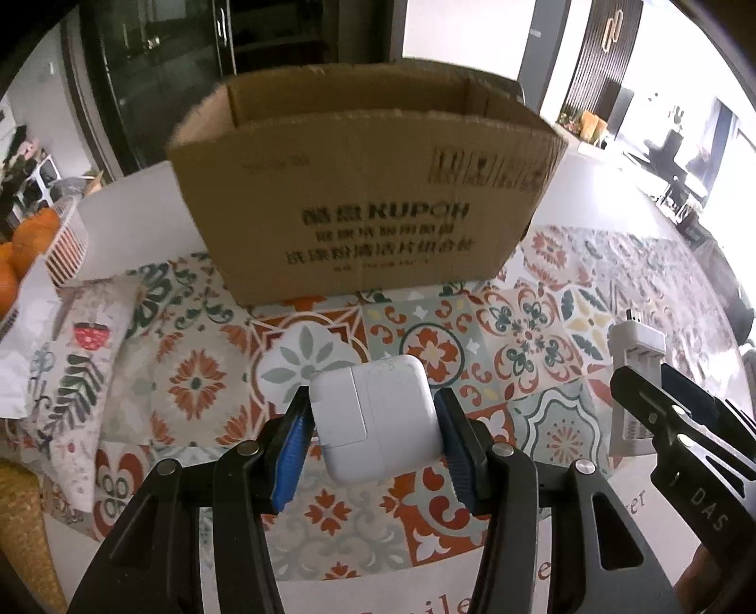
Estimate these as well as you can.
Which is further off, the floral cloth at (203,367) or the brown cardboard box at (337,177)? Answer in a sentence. From the camera's viewpoint, the farther of the floral cloth at (203,367) and the brown cardboard box at (337,177) is the floral cloth.
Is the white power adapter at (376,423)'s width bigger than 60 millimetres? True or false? false
